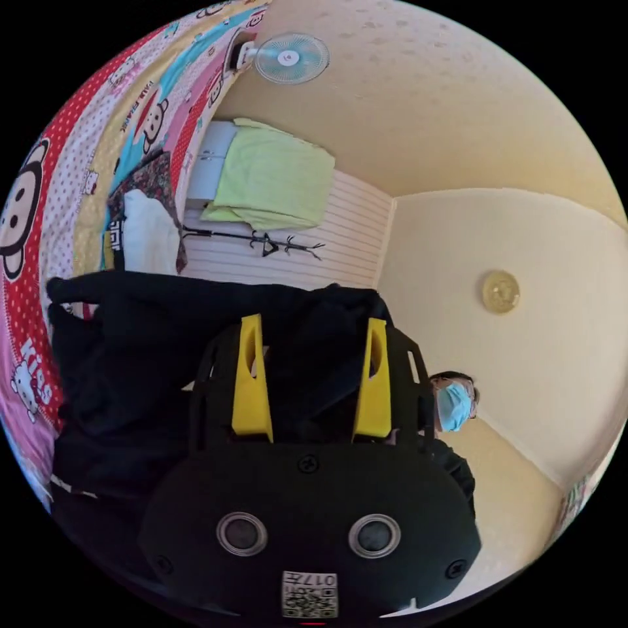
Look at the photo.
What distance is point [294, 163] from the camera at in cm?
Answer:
Its depth is about 113.8 centimeters.
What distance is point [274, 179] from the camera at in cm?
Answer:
Its depth is about 112.8 centimeters.
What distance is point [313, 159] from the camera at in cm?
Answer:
Its depth is about 118.9 centimeters.
